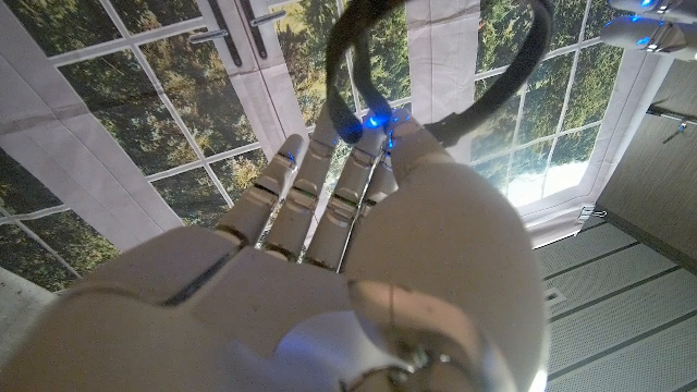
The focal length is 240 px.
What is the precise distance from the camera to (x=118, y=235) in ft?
1.726

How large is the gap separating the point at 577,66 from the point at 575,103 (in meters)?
0.088

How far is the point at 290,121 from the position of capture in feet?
1.585

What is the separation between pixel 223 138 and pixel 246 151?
1.79 inches

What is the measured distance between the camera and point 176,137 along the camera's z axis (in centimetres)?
45.3

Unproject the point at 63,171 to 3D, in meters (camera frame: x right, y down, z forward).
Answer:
(-0.517, -0.055, 0.437)

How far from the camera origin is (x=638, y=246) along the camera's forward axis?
1.534 metres

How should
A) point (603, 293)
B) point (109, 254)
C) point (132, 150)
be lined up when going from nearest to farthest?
point (132, 150), point (109, 254), point (603, 293)

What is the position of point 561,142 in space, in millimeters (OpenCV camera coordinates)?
(571, -159, 668)

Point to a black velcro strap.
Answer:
[334, 59]

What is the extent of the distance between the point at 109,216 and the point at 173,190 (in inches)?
5.46

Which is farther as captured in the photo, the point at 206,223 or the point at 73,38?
the point at 206,223

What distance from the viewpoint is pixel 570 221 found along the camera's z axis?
34.16 inches

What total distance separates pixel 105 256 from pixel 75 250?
0.048 metres

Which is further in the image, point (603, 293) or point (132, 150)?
point (603, 293)

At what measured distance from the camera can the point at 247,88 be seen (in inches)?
17.19

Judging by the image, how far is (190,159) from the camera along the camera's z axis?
1.572 feet

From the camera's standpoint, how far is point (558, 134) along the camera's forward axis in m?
0.651
